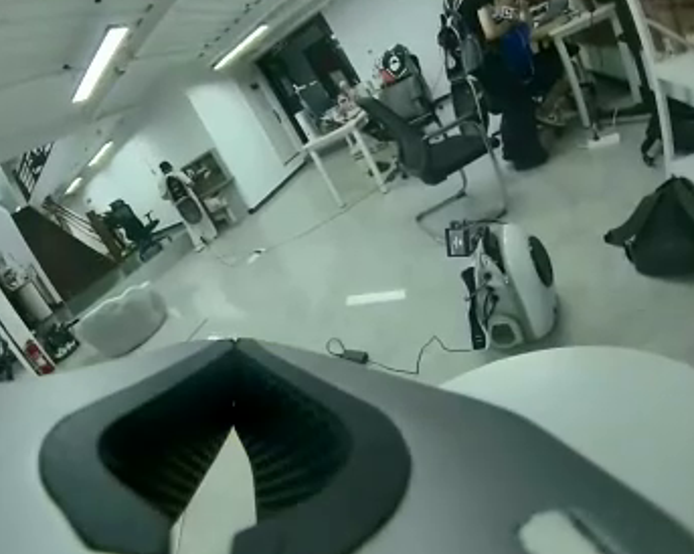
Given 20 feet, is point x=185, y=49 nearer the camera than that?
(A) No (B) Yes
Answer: (B)
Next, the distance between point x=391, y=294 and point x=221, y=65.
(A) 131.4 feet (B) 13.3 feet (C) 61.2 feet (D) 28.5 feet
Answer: (B)
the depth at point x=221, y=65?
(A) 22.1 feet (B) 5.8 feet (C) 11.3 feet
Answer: (C)
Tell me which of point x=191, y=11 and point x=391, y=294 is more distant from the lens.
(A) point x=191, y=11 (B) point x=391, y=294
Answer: (A)
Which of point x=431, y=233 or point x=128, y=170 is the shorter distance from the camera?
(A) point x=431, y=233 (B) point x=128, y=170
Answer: (A)
